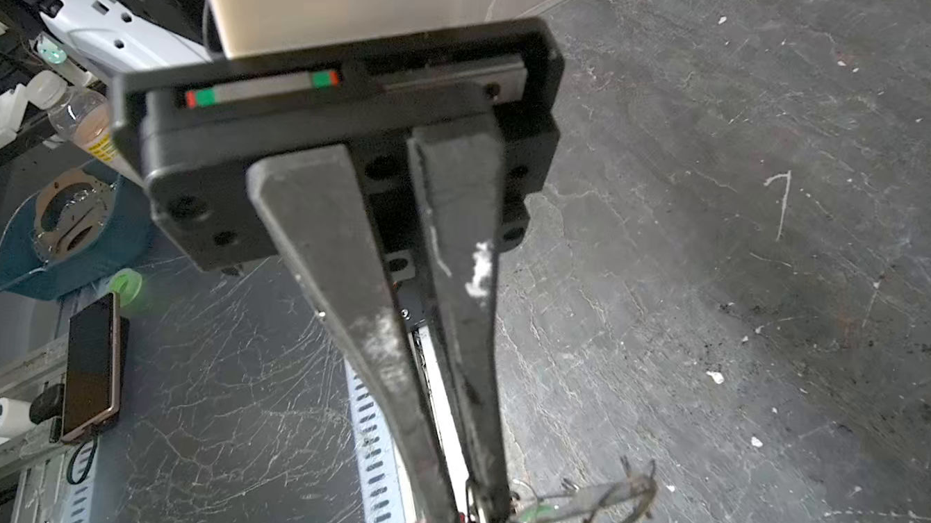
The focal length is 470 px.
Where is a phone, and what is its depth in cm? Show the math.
Pixel: (92, 376)
Edges: (88, 436), (98, 298)
Apparent size = sqrt((98 - 88)^2 + (436 - 298)^2) = 138 px
True size: about 16.9 cm
Depth = focal length * true size / apparent size = 470 * 16.9 / 138 = 57.6 cm
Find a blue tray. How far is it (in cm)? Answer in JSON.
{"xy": [19, 274], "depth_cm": 68.2}
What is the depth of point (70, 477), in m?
0.506
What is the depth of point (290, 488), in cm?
45.7
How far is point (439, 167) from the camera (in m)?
0.098
